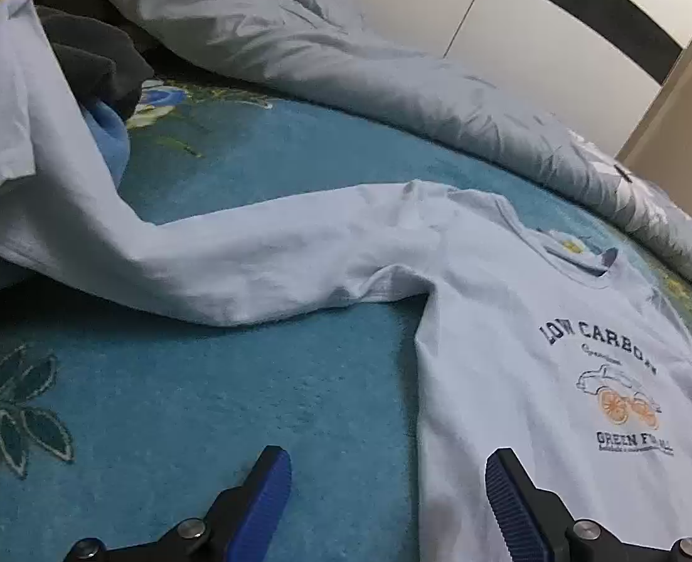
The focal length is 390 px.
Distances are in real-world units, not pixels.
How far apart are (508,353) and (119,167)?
23.3 cm

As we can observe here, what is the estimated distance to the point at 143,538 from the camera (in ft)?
0.282

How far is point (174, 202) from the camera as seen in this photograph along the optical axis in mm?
219

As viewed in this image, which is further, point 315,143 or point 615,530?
point 315,143

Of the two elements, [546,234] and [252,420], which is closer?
[252,420]

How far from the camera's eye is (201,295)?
5.59 inches

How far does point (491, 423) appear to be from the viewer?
0.151 metres

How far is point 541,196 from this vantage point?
468mm

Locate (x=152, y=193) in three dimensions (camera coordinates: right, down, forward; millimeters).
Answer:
(-123, -60, 221)

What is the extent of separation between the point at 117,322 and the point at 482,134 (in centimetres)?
46.8

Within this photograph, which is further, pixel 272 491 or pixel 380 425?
pixel 380 425

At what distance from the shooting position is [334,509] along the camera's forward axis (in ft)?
0.370

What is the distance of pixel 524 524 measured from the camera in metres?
0.071

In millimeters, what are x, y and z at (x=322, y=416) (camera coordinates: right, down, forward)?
(-10, 51, 140)

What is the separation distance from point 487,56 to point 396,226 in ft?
5.350

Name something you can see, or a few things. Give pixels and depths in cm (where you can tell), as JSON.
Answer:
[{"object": "grey-blue floral quilt", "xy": [377, 59], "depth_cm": 50.3}, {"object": "white wardrobe", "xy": [534, 2]}, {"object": "blue floral bedspread", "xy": [227, 386], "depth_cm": 13.8}, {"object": "light blue long-sleeve shirt", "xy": [534, 360], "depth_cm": 19.8}]

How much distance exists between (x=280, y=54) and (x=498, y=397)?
1.451 feet

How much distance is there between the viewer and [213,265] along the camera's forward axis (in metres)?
0.147
